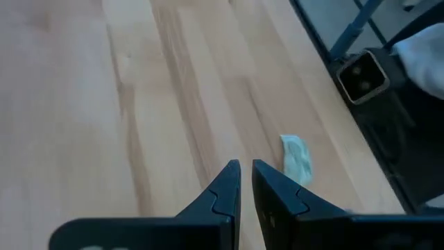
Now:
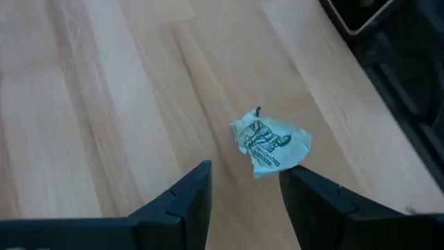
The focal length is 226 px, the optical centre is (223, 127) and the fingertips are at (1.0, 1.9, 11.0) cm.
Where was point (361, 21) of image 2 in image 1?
[358, 96]
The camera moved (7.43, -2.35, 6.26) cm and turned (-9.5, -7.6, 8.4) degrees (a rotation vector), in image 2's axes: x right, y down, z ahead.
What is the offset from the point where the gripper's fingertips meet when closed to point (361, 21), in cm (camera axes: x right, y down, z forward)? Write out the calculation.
Match in image 1: (358, 96)
Lens distortion: small
With the camera's turn undone = (358, 96) rotated by (9.5, 7.6, -8.4) degrees = (400, 26)
Parallax in x = 400 − 361 = 39 px
Pixels from centre = 400 − 223 = 177 px
Depth = (focal length × move right − pixels from centre × move ahead) / parallax = (226 × 7.43 − 177 × 6.26) / 39 = (1679.18 − 1108.02) / 39 = 571.16 / 39 = 14.6 cm
Right of the camera ≈ 9.0 cm
Down from the camera ≈ -7.0 cm
From the fingertips = (right, down, depth) − fingertips = (9.0, -7.0, 14.6) − (1.0, 1.9, 11.0) = (8.0, -8.9, 3.6) cm
Would the fingertips close on that exact spot? no
